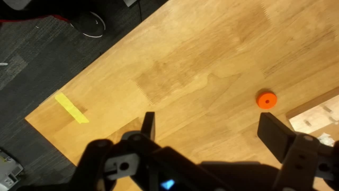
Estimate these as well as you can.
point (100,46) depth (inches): 48.0
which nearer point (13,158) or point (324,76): point (324,76)
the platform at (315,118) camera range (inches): 15.6
